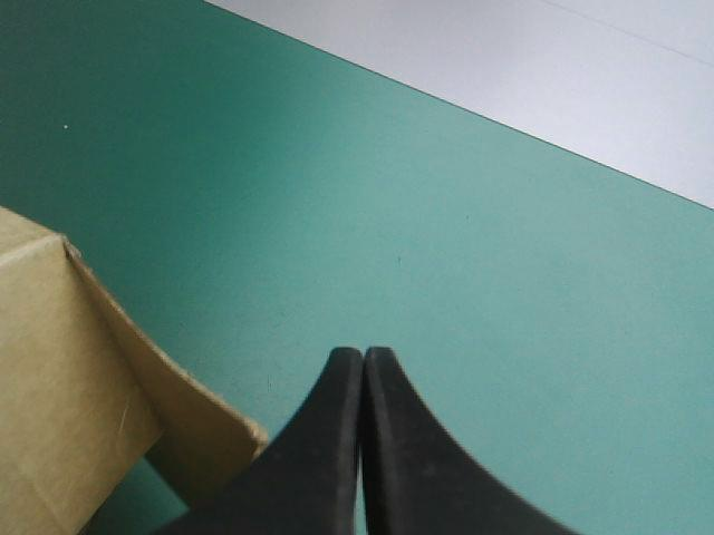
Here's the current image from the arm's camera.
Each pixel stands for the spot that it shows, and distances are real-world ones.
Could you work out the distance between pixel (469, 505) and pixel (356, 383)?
3.7 centimeters
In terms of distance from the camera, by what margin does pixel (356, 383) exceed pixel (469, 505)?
3.5 centimeters
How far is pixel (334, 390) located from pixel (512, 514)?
4.0 centimeters
